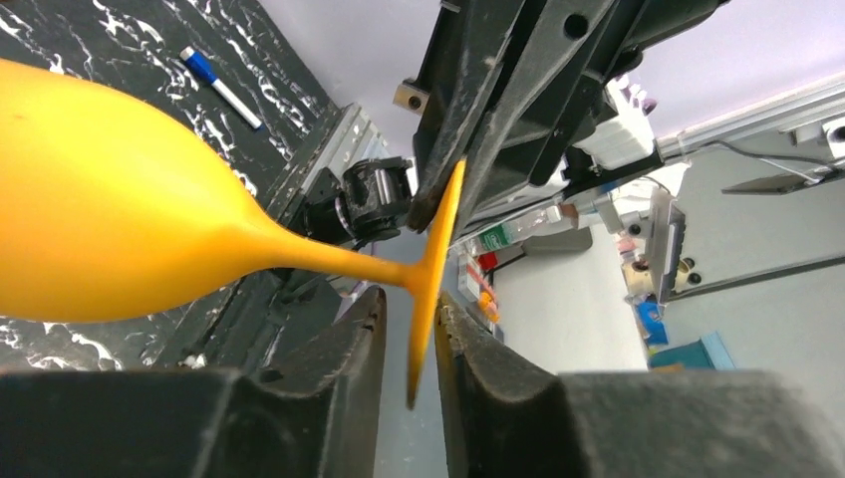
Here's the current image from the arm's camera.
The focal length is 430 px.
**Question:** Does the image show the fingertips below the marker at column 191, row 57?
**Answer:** yes

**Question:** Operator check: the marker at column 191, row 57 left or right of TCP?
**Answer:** left

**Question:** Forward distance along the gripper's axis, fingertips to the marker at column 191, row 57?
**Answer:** around 0.360 metres

